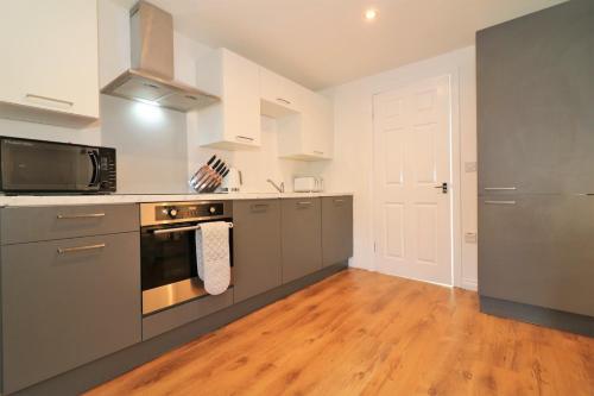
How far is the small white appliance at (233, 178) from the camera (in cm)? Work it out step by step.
Endpoints: (232, 167), (232, 192)
Physical size: about 21.5 cm
Size in pixels = 192 - 167 = 25 px
Focal length: about 280 px
Distance = focal length * physical size / size in pixels = 280 * 21.5 / 25 = 240.8 cm
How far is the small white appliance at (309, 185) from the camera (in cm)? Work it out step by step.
Endpoints: (293, 184), (322, 184)
Physical size: about 34.8 cm
Size in pixels = 322 - 293 = 29 px
Distance = focal length * physical size / size in pixels = 280 * 34.8 / 29 = 336.0 cm
